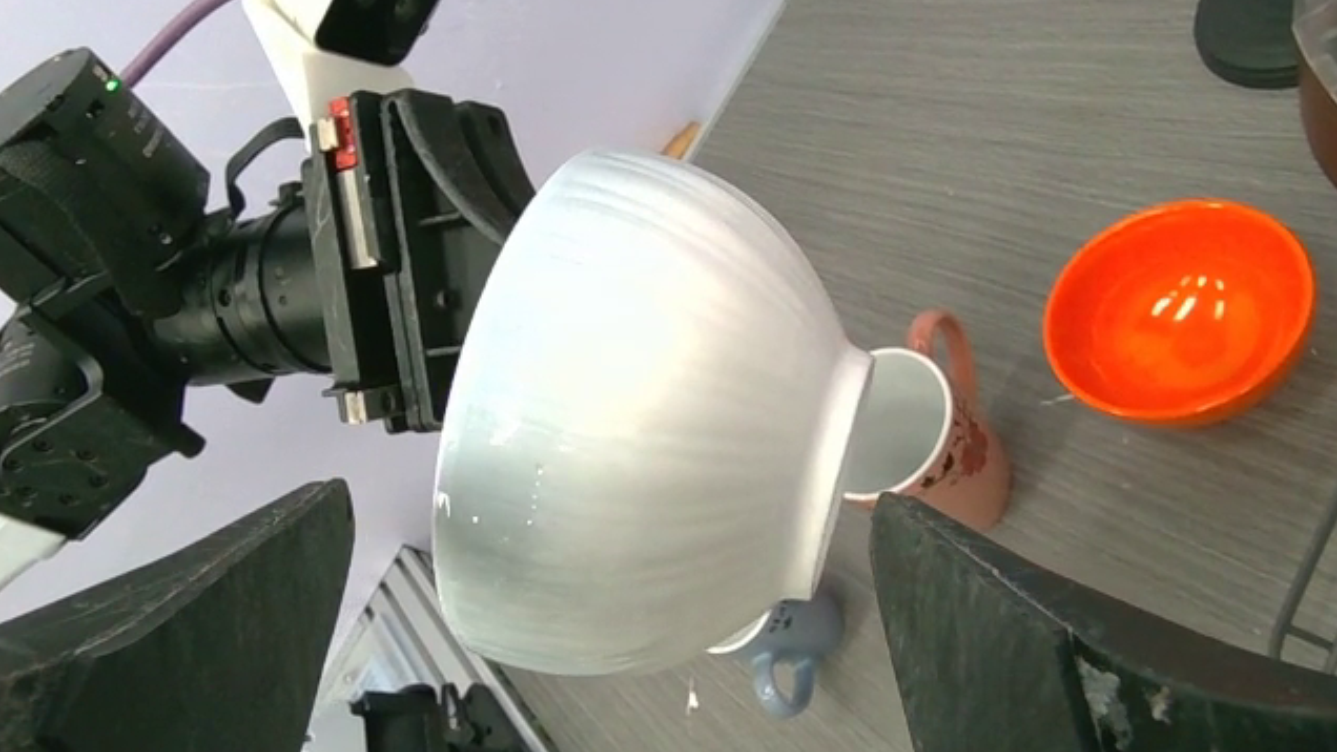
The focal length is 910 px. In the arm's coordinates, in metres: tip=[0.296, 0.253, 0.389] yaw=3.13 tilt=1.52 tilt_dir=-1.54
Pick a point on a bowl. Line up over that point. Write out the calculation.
Bowl: pixel (1184, 295)
Going straight down, the gripper lands at: (630, 518)
Error right in the image ~ 0.070 m
Error up in the image ~ 0.223 m
Image right, in the arm's axes = (cos(yaw), sin(yaw)) = (cos(3.13), sin(3.13)) = (-1.000, 0.012)
Image up, in the arm's axes = (-sin(yaw), cos(yaw)) = (-0.012, -1.000)
Move = error right * image right + error up * image up = 0.070 * (-1.000, 0.012) + 0.223 * (-0.012, -1.000) = (-0.073, -0.222) m
New position = tip + move = (0.296, 0.253) + (-0.073, -0.222) = (0.223, 0.031) m
Length of the move = sqrt((-0.073)**2 + (-0.222)**2) = 0.234 m
Already lined up (within 0.02 m)? 0.234 >= 0.02, so no
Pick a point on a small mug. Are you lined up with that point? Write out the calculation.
Small mug: pixel (793, 635)
Going straight down, the gripper lands at: (630, 518)
Error right in the image ~ -0.161 m (measured parallel to the ground, though from here the point appears right of the landing spot)
Error up in the image ~ 0.108 m (measured parallel to the ground, though from here the point appears below the landing spot)
Image right, in the arm's axes = (cos(yaw), sin(yaw)) = (cos(3.13), sin(3.13)) = (-1.000, 0.012)
Image up, in the arm's axes = (-sin(yaw), cos(yaw)) = (-0.012, -1.000)
Move = error right * image right + error up * image up = -0.161 * (-1.000, 0.012) + 0.108 * (-0.012, -1.000) = (0.160, -0.110) m
New position = tip + move = (0.296, 0.253) + (0.160, -0.110) = (0.456, 0.143) m
Length of the move = sqrt(0.160**2 + (-0.110)**2) = 0.194 m
Lined up (within 0.02 m)? 0.194 >= 0.02, so no
